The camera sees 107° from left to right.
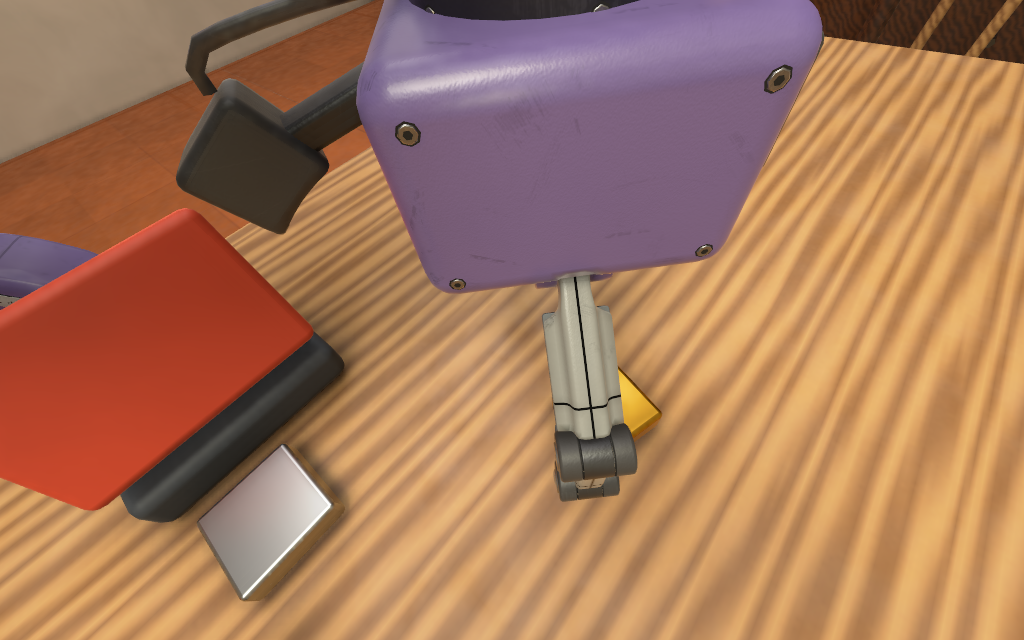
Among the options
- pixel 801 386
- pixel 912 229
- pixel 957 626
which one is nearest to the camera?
pixel 957 626

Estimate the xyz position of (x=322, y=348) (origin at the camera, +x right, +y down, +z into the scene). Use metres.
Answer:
(-0.123, 0.019, 0.246)

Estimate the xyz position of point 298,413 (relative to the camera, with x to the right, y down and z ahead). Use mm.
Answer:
(-143, 62, 253)

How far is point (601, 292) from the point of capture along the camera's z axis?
0.285 m

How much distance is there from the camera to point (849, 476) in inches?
7.85

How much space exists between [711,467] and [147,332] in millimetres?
293

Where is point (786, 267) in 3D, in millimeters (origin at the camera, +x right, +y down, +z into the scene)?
(204, -39, 281)

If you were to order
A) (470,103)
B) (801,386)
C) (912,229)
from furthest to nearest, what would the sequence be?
(912,229)
(801,386)
(470,103)

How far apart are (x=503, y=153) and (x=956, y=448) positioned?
291 mm

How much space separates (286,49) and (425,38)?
3.851 metres

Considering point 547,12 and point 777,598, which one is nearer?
point 547,12

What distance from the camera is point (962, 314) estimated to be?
0.246m

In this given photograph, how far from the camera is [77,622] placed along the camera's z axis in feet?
0.645

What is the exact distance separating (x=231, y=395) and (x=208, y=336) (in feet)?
0.117

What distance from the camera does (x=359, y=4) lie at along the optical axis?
3299 mm

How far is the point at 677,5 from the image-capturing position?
6.1 cm

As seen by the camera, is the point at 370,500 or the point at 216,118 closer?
the point at 216,118

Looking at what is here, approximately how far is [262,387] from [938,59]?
2.431 feet

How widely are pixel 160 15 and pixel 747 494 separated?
12.759 feet

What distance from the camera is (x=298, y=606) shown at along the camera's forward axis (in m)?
0.191

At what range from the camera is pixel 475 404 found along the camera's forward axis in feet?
0.800

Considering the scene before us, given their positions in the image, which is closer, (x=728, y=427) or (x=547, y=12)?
(x=547, y=12)

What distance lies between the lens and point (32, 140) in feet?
7.545
